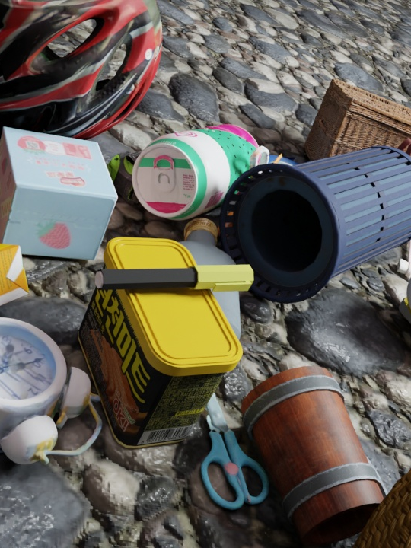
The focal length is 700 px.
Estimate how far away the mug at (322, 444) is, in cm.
54.1
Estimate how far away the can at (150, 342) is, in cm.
53.7
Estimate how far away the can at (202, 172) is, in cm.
75.9
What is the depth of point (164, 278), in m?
0.50
